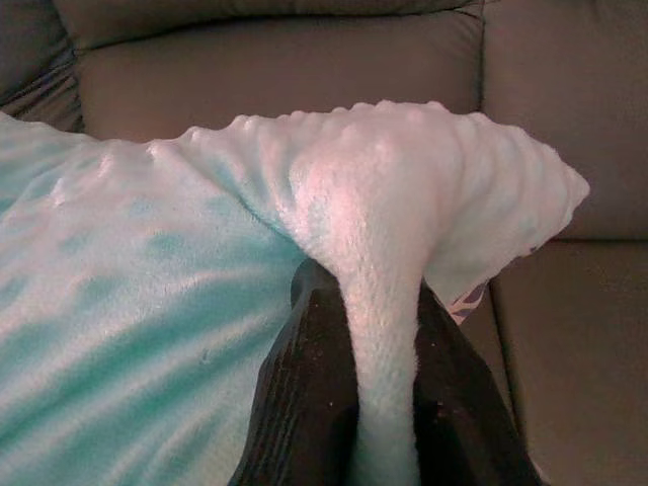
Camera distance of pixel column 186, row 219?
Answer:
0.112 metres
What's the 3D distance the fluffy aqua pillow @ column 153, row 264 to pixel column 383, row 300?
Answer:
0.065 metres
